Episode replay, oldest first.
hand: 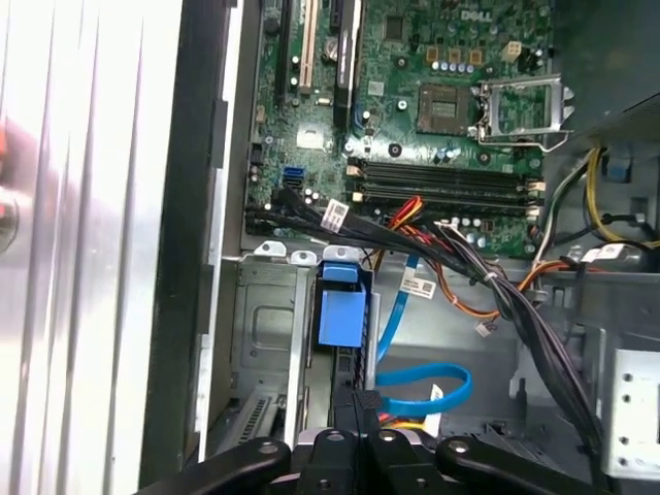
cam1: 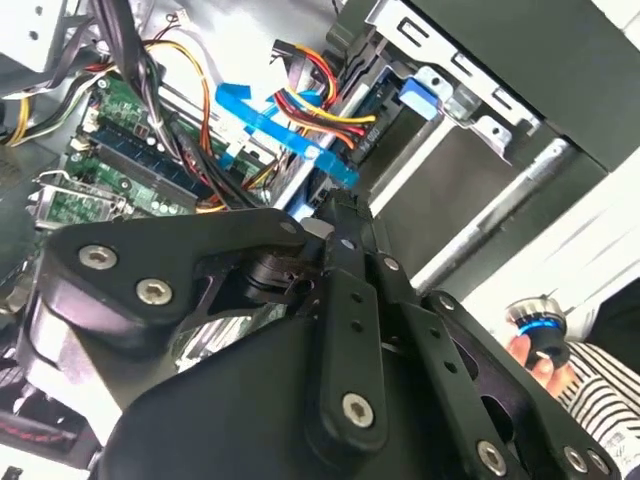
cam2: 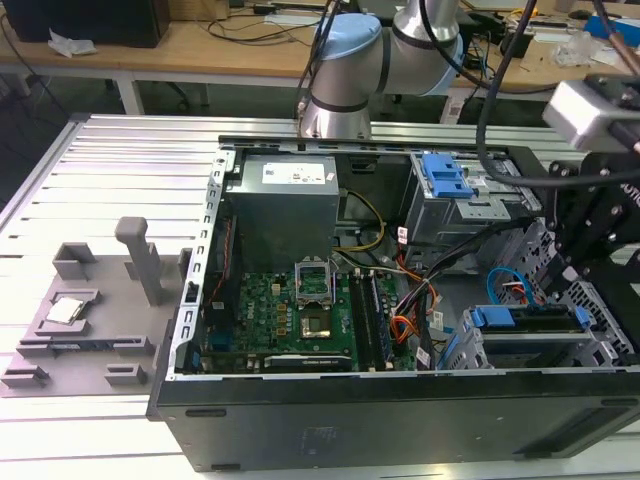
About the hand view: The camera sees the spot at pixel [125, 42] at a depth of 36.4 cm.
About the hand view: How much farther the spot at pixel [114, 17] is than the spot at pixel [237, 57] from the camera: 17.1 cm.
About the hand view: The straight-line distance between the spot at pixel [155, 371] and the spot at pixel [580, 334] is 33.2 cm.
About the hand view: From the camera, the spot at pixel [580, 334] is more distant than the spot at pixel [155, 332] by 16.2 cm.
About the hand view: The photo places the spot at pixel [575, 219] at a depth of 35.2 cm.
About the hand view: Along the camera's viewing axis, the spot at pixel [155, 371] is 18.1 cm out.
